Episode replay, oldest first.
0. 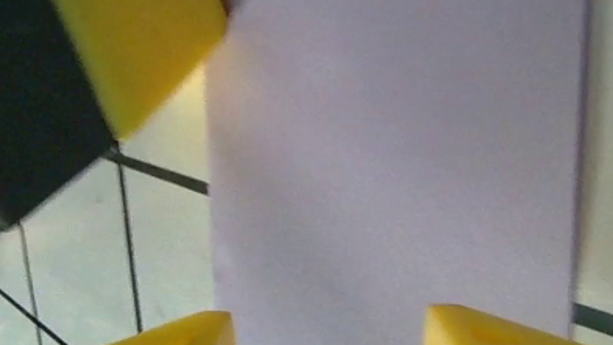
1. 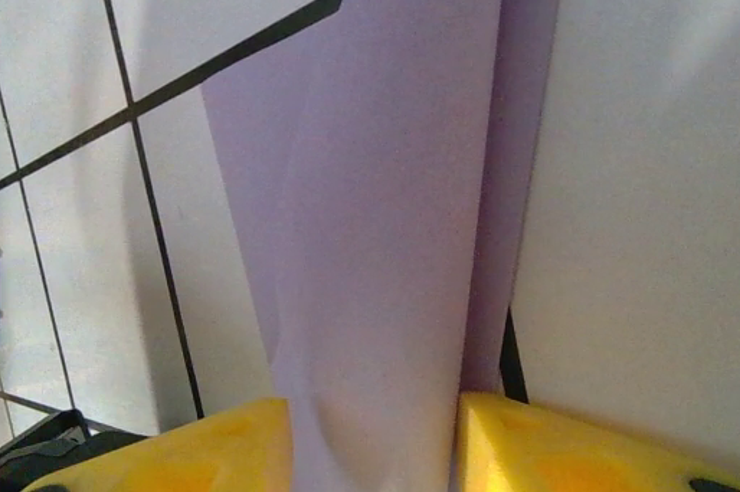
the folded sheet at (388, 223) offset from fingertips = 0.3 cm right; 2.9 cm up; 1.7 cm forward
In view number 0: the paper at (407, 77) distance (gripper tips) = 5.1 cm
